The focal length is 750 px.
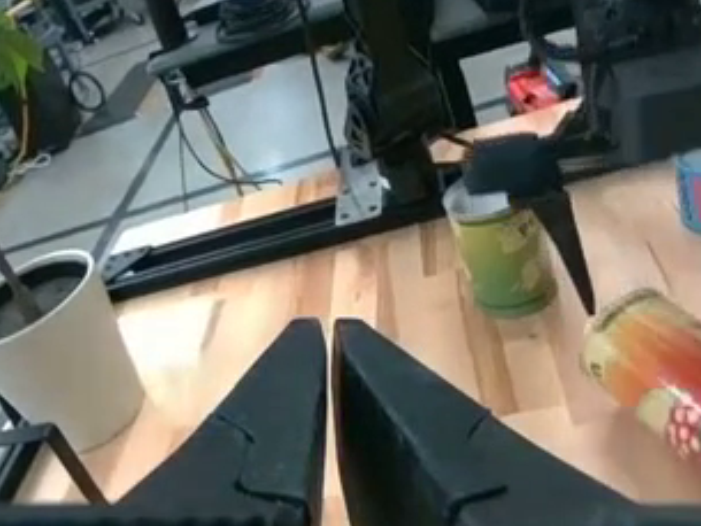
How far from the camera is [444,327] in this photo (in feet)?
2.070

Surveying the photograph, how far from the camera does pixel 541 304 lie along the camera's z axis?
61.1 centimetres

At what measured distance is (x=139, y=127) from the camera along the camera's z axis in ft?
14.772

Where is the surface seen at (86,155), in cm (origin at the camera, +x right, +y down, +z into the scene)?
(-163.7, -66.6, 441.3)

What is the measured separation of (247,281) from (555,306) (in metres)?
0.325

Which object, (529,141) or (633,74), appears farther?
(529,141)

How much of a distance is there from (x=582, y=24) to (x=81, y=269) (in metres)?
0.448

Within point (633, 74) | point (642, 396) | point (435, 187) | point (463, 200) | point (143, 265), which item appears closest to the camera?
point (633, 74)

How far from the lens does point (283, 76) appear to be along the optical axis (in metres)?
4.331

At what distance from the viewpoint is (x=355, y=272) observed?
0.740 metres

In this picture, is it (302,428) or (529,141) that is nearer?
(302,428)

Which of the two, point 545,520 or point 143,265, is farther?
point 143,265

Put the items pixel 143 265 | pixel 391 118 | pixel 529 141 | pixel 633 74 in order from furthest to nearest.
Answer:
pixel 143 265
pixel 391 118
pixel 529 141
pixel 633 74

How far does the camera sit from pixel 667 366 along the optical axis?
17.36 inches

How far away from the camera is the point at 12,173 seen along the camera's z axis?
4481 mm

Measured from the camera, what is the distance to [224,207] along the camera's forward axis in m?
0.945

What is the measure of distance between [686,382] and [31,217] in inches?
153.97

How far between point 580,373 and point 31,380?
0.414 m

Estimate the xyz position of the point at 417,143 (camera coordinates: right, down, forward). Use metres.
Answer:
(0.065, -0.121, 0.760)

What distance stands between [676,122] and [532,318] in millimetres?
290

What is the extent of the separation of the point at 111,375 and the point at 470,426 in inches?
23.47

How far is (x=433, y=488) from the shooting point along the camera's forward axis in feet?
0.208

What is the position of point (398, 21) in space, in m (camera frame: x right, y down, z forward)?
(0.041, -0.214, 0.658)
